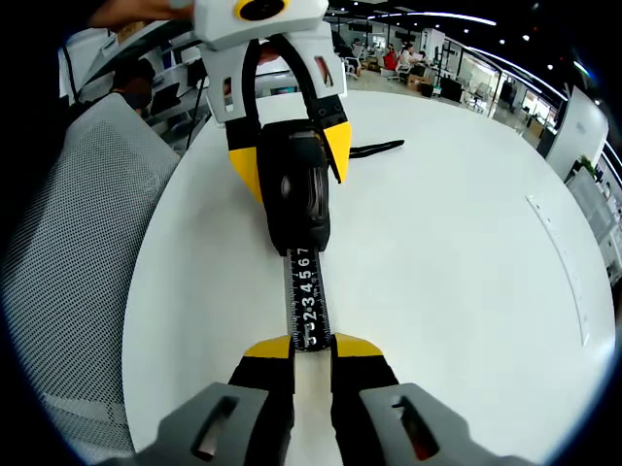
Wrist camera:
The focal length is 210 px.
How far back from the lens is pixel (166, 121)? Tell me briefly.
Pixel (166, 121) is at a depth of 120.4 cm.
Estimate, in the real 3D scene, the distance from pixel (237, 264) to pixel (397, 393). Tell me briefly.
The distance of pixel (237, 264) from pixel (397, 393) is about 14.3 cm.
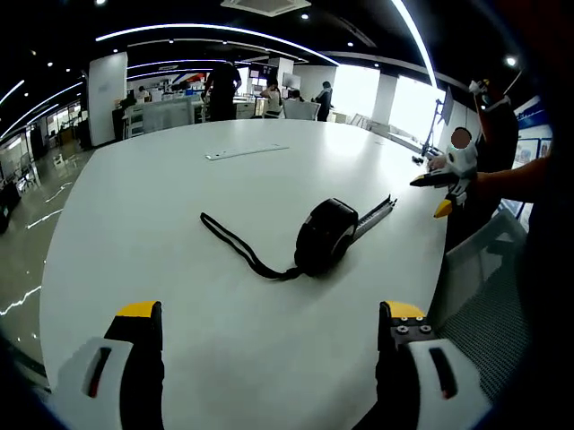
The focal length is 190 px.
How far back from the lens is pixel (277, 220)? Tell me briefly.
Pixel (277, 220) is at a depth of 30.7 cm.
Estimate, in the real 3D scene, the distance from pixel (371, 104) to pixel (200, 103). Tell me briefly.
The distance of pixel (371, 104) from pixel (200, 103) is about 465.8 cm.
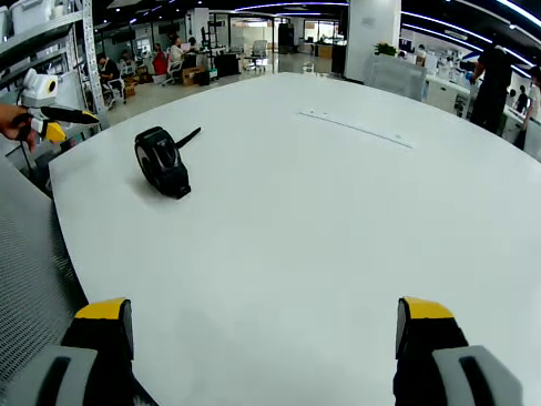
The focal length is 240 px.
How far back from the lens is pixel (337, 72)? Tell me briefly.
Pixel (337, 72) is at a depth of 498.6 cm.
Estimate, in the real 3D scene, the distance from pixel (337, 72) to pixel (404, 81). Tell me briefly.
The distance of pixel (337, 72) from pixel (404, 81) is about 443.8 cm.
